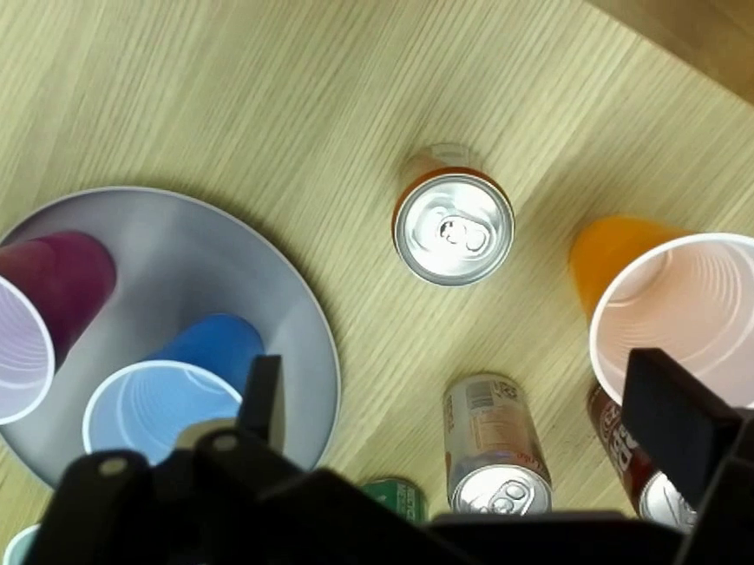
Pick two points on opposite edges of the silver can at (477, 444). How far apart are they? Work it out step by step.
Physical span: about 5.3 cm
Endpoints: (444, 446), (539, 442)
Span in pixels = sqrt((539 - 444)^2 + (446 - 442)^2) = 95 px
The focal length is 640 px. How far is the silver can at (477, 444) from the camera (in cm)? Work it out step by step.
Distance from the camera = focal length * physical span / span in pixels = 640 * 5.3 / 95 = 35.7 cm
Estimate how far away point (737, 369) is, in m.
0.304
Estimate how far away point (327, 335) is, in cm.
42.6
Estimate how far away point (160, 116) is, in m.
0.393
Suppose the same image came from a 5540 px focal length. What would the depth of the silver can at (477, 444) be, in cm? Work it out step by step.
Distance from the camera = focal length * physical span / span in pixels = 5540 * 5.3 / 95 = 309.1 cm
